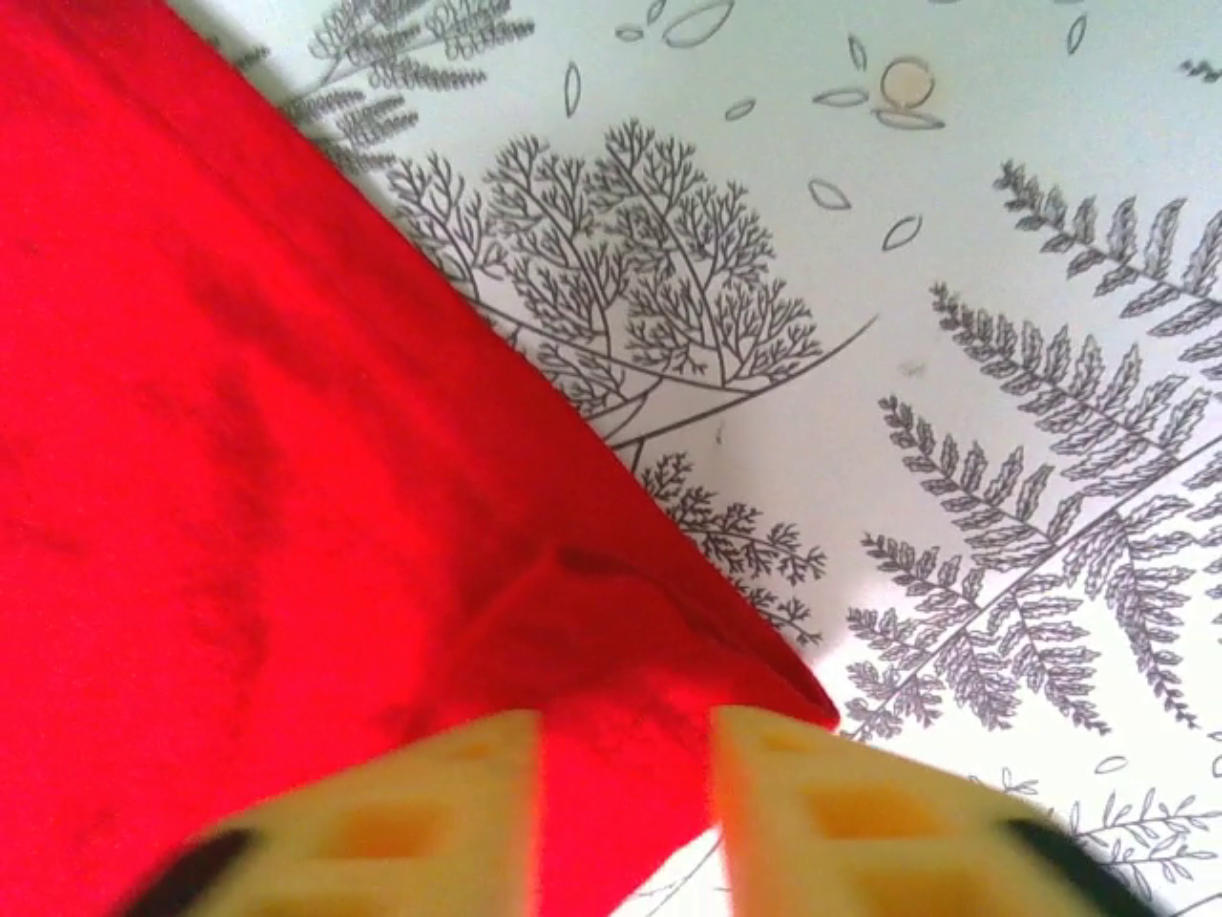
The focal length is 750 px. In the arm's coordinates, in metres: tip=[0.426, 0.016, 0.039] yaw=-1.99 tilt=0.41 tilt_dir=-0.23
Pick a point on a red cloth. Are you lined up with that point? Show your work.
Red cloth: pixel (312, 530)
Spot straight below the gripper: (634, 688)
Offset right in the image ~ -0.051 m
Offset up in the image ~ 0.023 m
Image right, in the arm's axes = (cos(yaw), sin(yaw)) = (cos(-1.99), sin(-1.99)) = (-0.407, -0.913)
Image up, in the arm's axes = (-sin(yaw), cos(yaw)) = (0.913, -0.407)
Move = offset right * image right + offset up * image up = -0.051 * (-0.407, -0.913) + 0.023 * (0.913, -0.407) = (0.042, 0.037) m
New position = tip + move = (0.426, 0.016) + (0.042, 0.037) = (0.468, 0.053) m
Distance to move = sqrt(0.042**2 + 0.037**2) = 0.056 m
Lined up (within 0.02 m)? 0.056 >= 0.02, so no
